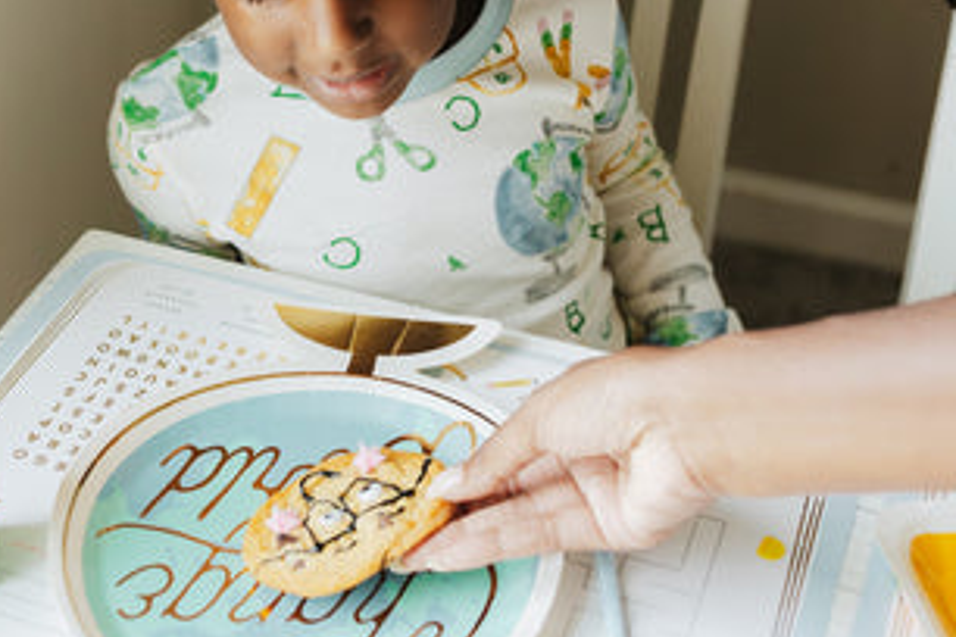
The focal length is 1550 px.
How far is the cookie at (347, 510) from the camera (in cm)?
78.6
